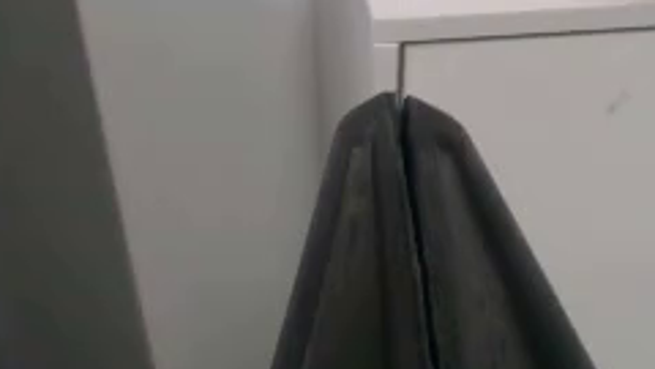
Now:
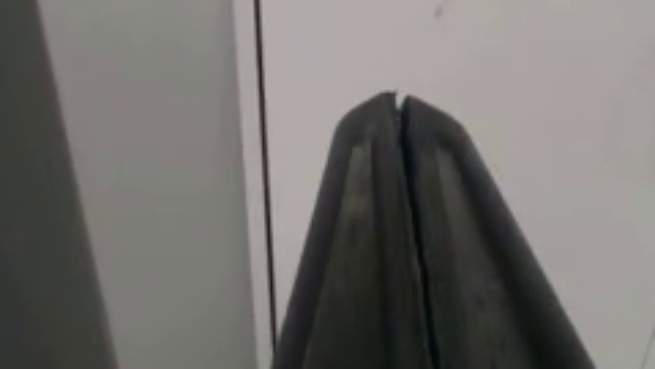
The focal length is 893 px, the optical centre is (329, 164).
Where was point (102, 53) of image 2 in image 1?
[165, 113]
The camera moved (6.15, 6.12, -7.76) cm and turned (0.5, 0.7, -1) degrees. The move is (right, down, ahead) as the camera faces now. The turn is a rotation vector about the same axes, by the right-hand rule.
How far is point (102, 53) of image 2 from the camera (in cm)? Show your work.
In image 1: (165, 113)
Lens distortion: small
Corrected for the turn = (165, 113) rotated by (-0.5, -0.7, 1) degrees = (155, 118)
Parallax in y = 118 - 53 = 65 px
Pixels from centre = 118 - 164 = -46 px
Depth = (focal length × move down - pixels from centre × move ahead) / parallax = (893 × 6.12 - (-46) × (-7.76)) / 65 = (5465.16 - 356.96) / 65 = 5108.2 / 65 = 78.6 cm
